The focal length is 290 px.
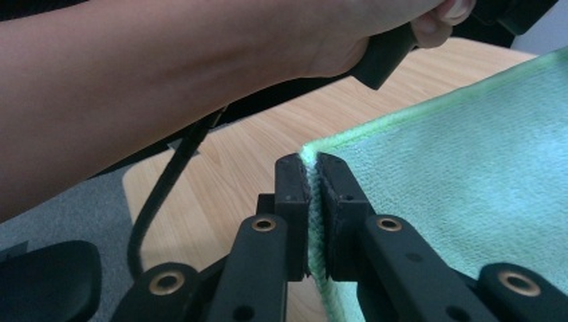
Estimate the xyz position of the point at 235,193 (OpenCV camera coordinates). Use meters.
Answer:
(-0.048, 0.032, 0.292)

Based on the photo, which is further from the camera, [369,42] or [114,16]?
[369,42]

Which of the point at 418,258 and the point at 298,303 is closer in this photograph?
the point at 418,258

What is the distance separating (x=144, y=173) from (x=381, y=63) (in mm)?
288

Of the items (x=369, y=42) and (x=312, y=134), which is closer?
(x=369, y=42)

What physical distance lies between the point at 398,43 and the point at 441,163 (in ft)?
0.20

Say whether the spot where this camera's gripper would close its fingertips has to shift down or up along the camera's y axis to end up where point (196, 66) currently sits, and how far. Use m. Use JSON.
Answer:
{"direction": "up", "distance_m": 0.050}

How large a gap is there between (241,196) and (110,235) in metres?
1.06

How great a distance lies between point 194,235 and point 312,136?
17.5cm

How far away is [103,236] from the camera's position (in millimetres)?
1108

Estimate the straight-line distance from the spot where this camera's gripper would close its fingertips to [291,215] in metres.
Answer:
0.04

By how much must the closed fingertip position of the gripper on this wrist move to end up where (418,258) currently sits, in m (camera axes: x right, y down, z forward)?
(0.019, 0.012, -0.052)

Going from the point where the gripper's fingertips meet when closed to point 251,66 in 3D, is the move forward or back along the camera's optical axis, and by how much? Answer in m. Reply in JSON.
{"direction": "forward", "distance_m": 0.025}

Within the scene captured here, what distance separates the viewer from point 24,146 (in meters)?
0.12

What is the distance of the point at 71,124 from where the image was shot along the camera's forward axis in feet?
0.40

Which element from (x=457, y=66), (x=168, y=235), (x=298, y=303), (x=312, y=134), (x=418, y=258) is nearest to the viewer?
(x=418, y=258)

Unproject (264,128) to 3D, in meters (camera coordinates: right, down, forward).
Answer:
(-0.023, -0.043, 0.376)

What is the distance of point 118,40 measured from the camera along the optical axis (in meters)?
0.11

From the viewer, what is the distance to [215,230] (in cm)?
26.1

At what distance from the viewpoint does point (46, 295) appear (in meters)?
0.24

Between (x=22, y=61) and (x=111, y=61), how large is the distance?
0.03 meters

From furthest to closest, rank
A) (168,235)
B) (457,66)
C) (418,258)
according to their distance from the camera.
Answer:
1. (457,66)
2. (168,235)
3. (418,258)

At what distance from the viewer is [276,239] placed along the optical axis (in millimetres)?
67

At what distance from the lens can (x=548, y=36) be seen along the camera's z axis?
1358 mm

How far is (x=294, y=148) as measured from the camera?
33.8 cm

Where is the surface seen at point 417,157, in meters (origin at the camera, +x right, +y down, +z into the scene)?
(0.061, -0.002, 0.132)

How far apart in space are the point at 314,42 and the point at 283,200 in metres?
0.09
